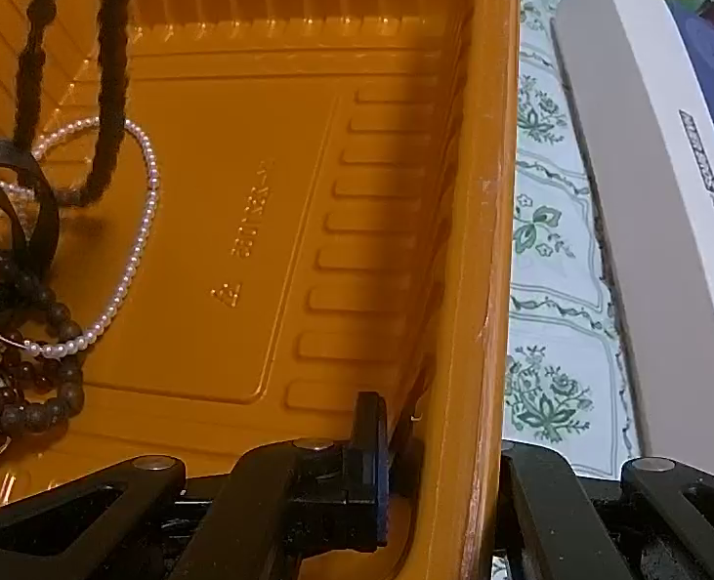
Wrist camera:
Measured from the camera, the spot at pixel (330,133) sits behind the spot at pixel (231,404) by 5.1 cm.
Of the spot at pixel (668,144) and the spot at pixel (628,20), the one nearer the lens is the spot at pixel (668,144).
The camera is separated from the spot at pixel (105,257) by 21.7 cm.
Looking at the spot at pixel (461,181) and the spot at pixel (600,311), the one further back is the spot at pixel (600,311).
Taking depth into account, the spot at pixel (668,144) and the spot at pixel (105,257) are 26.2 cm apart.
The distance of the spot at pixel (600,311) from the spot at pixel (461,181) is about 21.9 cm.
